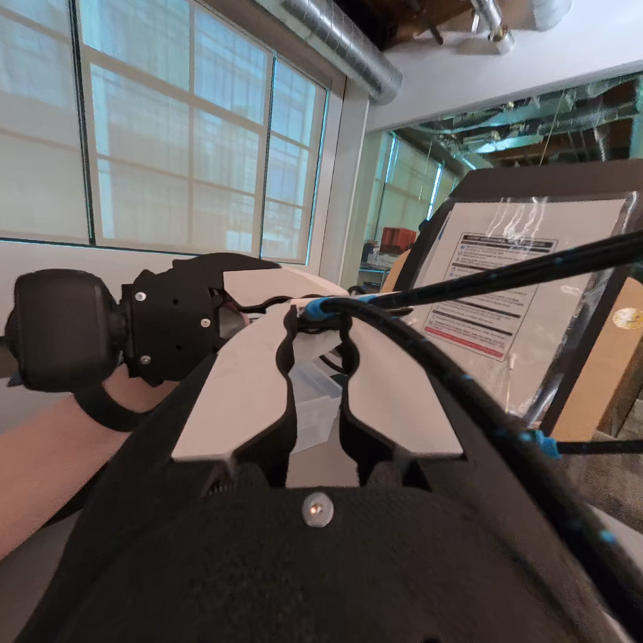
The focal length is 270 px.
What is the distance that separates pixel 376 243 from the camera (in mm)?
3814

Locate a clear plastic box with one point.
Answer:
(313, 400)

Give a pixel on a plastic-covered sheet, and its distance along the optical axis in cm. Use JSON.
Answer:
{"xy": [499, 310], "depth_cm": 38.7}

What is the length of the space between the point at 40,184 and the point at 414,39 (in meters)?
3.59

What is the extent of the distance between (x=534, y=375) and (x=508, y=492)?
37.1cm

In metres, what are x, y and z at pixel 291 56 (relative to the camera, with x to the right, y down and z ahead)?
(-0.306, -2.732, 2.784)

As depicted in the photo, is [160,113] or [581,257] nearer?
[581,257]

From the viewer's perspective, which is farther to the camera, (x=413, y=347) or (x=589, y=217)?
(x=589, y=217)

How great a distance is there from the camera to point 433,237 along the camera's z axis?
1.587 ft

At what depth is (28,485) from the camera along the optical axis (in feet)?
0.71

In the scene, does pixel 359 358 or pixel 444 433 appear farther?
pixel 359 358

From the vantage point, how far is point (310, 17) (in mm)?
2116

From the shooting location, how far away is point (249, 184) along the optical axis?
2954 mm

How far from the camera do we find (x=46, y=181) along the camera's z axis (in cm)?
196.5

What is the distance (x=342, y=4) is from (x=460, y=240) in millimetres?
3662

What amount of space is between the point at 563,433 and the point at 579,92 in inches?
146.52

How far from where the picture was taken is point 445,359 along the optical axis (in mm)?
72

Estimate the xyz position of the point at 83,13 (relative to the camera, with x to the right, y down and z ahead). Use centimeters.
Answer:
(-164.8, -213.3, 186.8)

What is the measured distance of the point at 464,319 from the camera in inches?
16.41
